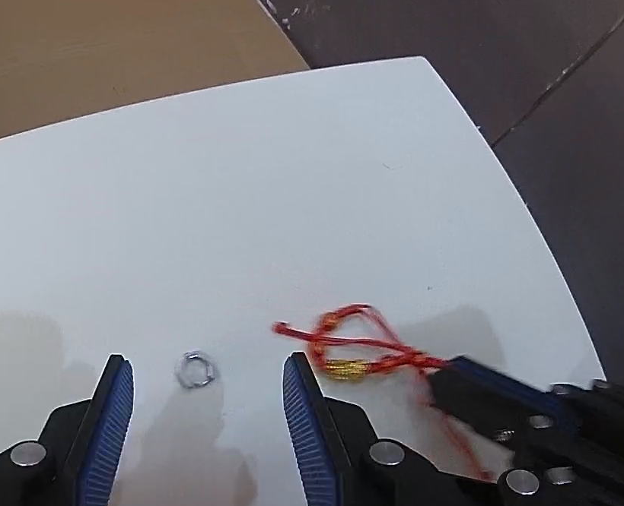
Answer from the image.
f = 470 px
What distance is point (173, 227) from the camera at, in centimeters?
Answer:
Approx. 17.0 cm
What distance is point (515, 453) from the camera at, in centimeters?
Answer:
Approx. 12.9 cm
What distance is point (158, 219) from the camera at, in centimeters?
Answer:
Approx. 16.9 cm
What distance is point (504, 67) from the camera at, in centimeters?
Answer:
Approx. 58.4 cm
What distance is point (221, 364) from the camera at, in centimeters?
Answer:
Approx. 15.8 cm
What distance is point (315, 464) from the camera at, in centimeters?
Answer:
Approx. 8.9 cm
